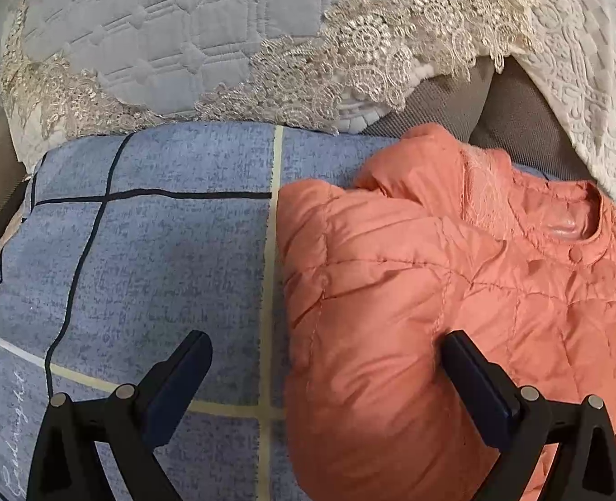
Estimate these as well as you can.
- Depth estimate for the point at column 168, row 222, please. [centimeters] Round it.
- About 19 centimeters from the camera.
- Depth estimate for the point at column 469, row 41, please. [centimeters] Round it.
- About 17 centimeters from the camera.
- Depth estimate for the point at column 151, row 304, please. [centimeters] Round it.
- About 16 centimeters from the camera.
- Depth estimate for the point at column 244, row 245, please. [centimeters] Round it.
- About 18 centimeters from the camera.
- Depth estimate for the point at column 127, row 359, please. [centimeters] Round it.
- About 14 centimeters from the camera.
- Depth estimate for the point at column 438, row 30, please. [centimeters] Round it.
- About 17 centimeters from the camera.
